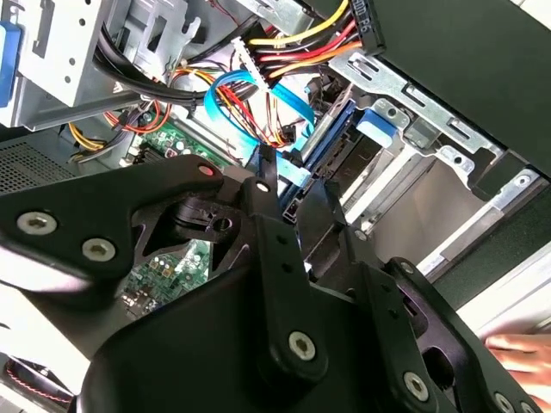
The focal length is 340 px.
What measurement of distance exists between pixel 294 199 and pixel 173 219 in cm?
8.6

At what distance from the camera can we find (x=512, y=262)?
0.479 feet

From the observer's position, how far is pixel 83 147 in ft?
1.184

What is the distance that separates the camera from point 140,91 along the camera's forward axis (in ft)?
0.817

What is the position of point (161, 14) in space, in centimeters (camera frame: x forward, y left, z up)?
(24.9, 8.3, 14.1)

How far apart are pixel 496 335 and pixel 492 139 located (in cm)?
30.1

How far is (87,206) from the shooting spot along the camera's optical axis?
2.90 inches

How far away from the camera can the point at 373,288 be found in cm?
9.1

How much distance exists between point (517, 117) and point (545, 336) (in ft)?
1.010

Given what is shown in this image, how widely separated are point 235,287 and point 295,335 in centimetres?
1.9

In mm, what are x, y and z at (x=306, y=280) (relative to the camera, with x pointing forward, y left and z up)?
(81, -8, -18)

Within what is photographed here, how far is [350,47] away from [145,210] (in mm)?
88

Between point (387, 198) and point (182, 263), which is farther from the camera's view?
point (182, 263)

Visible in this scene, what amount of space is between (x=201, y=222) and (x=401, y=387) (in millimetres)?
72

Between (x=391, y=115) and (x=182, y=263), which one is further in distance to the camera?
(x=182, y=263)

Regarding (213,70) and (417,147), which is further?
(213,70)

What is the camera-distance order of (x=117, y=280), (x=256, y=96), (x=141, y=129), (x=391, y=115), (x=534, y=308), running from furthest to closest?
(x=534, y=308) → (x=141, y=129) → (x=256, y=96) → (x=391, y=115) → (x=117, y=280)

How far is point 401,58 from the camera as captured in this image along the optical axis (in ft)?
0.411

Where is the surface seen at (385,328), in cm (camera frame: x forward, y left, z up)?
(7.9, -2.6, -2.9)

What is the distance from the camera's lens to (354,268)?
0.102 m

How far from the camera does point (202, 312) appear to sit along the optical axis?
6.8cm

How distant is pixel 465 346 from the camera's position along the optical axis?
0.092 meters

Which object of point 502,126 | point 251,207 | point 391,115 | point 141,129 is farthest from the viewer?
point 141,129
